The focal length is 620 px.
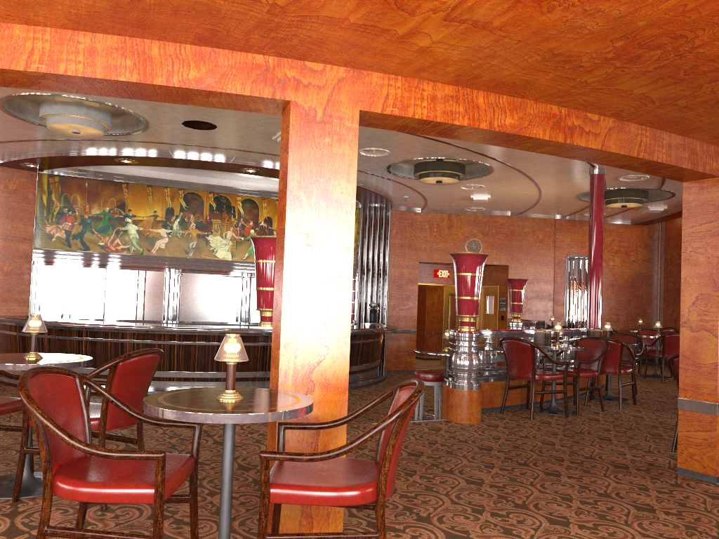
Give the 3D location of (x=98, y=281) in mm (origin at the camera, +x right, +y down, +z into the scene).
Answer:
(-4815, 54, 11493)

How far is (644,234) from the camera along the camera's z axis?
1459cm

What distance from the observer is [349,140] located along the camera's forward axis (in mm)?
3024

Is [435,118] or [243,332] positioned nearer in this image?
[435,118]

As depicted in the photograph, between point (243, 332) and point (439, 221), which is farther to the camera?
point (439, 221)

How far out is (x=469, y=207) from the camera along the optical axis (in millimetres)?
13234

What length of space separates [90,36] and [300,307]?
4.98 feet

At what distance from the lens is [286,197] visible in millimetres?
2939

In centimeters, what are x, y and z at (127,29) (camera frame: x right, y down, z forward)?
(-100, -107, 269)

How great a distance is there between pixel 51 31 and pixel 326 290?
5.43 ft

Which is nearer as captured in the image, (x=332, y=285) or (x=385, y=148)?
(x=332, y=285)

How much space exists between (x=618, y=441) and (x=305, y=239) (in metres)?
3.80

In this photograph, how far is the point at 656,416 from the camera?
6725 mm

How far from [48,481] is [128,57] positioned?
1795 millimetres

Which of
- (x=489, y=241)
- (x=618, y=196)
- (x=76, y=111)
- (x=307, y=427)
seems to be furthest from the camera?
(x=489, y=241)

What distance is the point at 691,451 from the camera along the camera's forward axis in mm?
4269

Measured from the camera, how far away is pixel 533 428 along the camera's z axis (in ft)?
19.0

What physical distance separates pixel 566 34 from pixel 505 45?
0.86ft

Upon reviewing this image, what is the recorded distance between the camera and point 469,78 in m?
3.11

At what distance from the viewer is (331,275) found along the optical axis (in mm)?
2979

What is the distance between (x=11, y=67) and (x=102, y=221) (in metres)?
9.25

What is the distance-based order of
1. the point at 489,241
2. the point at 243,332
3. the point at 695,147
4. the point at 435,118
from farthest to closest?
the point at 489,241
the point at 243,332
the point at 695,147
the point at 435,118

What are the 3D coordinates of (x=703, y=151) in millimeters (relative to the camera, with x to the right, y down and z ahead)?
(2264, -830, 4093)
